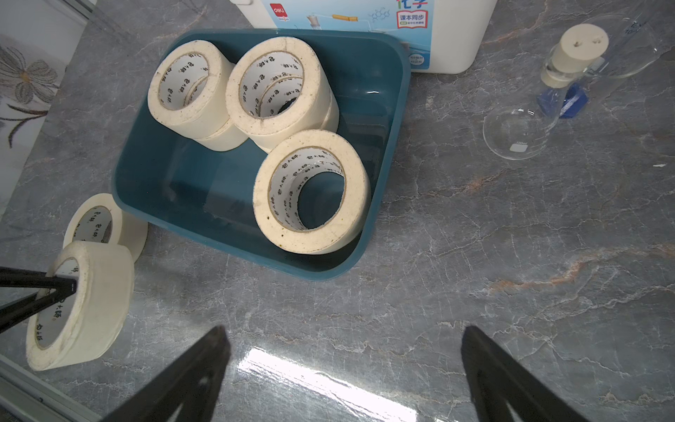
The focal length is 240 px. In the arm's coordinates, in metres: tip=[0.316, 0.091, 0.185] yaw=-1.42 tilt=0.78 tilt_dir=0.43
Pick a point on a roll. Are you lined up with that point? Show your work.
Roll: at (313, 153)
Going straight down, the gripper lands at: (385, 301)
Offset right in the picture ~ -0.063 m
Offset up in the picture ~ 0.138 m
Picture right, in the arm's axes = (cos(yaw), sin(yaw)) = (cos(-1.42), sin(-1.42)) = (0.150, -0.989)
Picture up, in the arm's axes = (-sin(yaw), cos(yaw)) = (0.989, 0.150)
Move = offset right * picture right + offset up * picture up = -0.063 * (0.150, -0.989) + 0.138 * (0.989, 0.150) = (0.127, 0.083) m
Goal = tip + move = (0.316, 0.091) + (0.127, 0.083) = (0.443, 0.174) m
Distance to move = sqrt(0.127**2 + 0.083**2) = 0.152 m
Lined up (within 0.02 m)? 0.152 >= 0.02, so no
